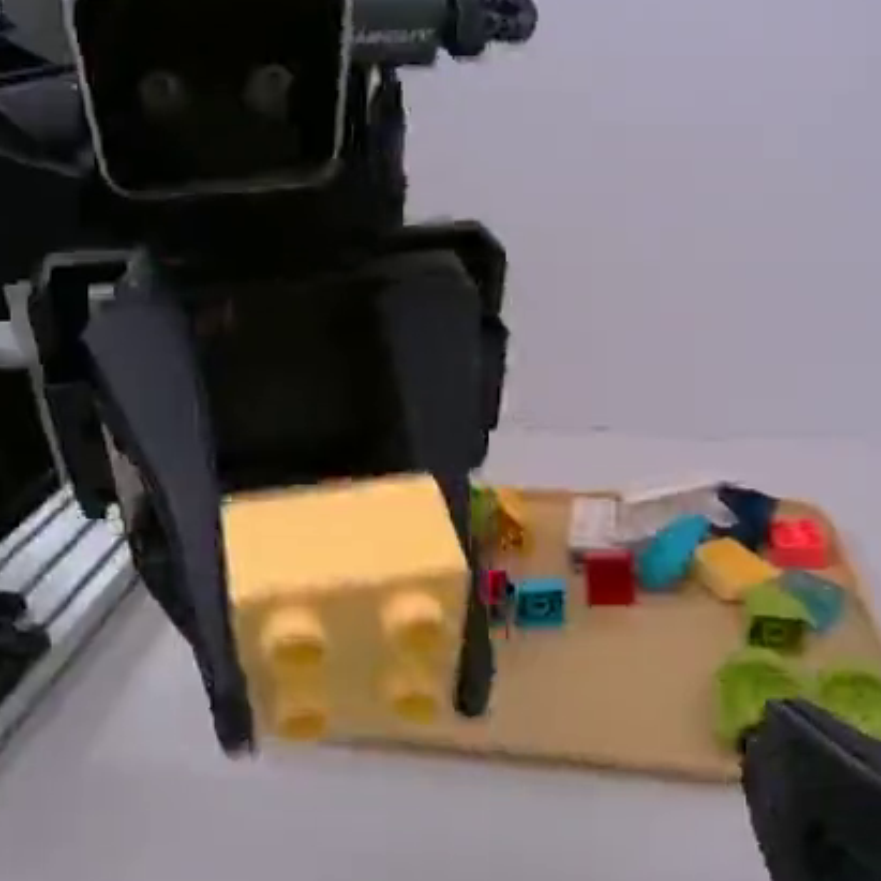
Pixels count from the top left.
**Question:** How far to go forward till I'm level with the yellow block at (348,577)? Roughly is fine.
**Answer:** around 2cm

